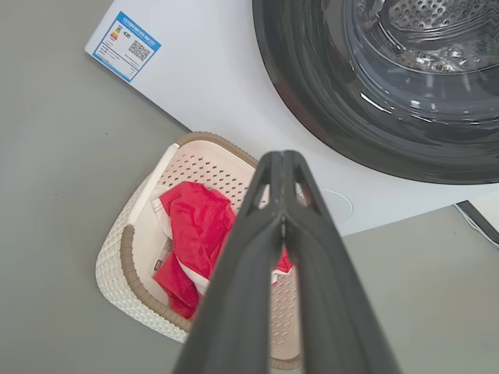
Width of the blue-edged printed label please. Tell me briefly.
Somewhere near 7.5 centimetres.
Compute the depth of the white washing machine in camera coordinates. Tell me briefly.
About 47.5 centimetres.
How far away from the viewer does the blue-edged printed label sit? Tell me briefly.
Depth: 56.2 centimetres.
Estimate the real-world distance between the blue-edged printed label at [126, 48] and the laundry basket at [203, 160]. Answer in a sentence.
My estimate is 22.0 centimetres.
